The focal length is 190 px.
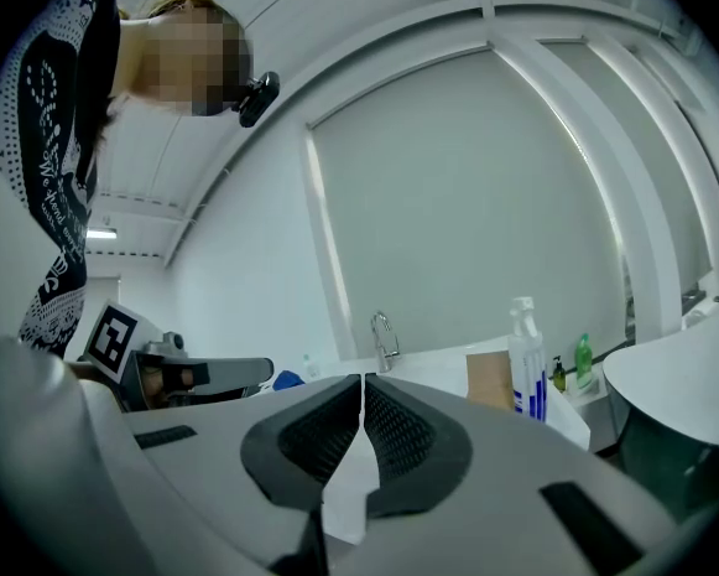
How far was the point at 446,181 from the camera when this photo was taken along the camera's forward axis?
0.819 metres

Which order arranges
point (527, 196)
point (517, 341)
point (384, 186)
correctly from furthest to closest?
1. point (384, 186)
2. point (527, 196)
3. point (517, 341)

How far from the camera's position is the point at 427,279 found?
34.78 inches

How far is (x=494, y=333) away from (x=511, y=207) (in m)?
0.607

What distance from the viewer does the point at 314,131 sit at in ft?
3.955

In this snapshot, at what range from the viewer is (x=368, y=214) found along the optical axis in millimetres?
1016

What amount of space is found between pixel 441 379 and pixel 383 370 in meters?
0.241

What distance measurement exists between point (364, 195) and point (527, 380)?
1.092 metres

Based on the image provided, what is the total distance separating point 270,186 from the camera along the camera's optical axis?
1.175m

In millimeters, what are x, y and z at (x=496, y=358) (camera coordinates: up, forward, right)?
(-186, 402, 354)

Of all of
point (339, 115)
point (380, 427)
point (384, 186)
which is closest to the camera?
point (380, 427)

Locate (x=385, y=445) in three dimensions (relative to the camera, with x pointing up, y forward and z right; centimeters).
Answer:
(-8.6, 8.5, 1.4)

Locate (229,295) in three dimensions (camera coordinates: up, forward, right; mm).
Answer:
(-69, 1425, -1116)

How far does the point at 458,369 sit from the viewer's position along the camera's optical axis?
585 mm

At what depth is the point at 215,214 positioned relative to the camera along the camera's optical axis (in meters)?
1.612

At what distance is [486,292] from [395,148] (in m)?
0.945

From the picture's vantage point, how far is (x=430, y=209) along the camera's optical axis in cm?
86.4

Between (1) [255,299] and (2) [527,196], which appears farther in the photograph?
(1) [255,299]

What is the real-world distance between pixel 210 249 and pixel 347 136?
5.582 feet

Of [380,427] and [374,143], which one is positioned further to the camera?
[374,143]

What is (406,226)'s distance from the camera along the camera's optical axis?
92.2cm

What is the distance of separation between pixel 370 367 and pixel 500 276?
72.4 cm

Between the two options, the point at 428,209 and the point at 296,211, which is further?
the point at 296,211
